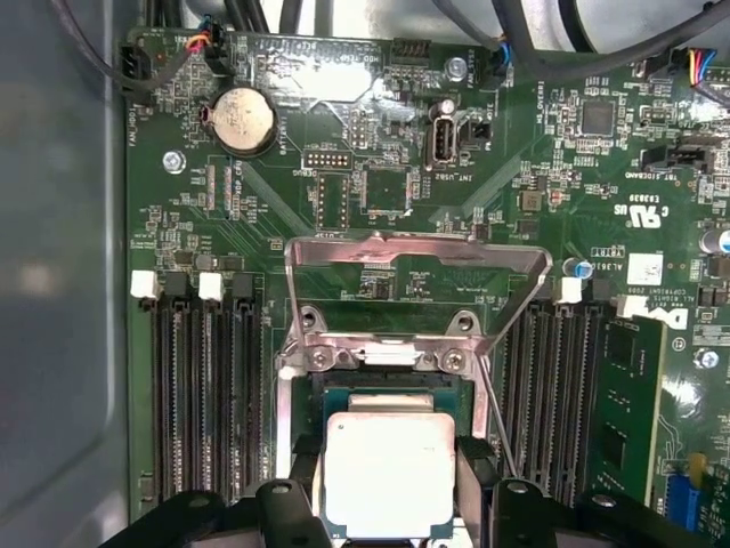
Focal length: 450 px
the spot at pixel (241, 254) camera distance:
0.158 m.
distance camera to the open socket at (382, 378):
0.157 m.
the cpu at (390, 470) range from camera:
0.144 m.
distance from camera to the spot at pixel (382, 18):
0.167 m.
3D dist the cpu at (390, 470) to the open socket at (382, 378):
0.030 m.
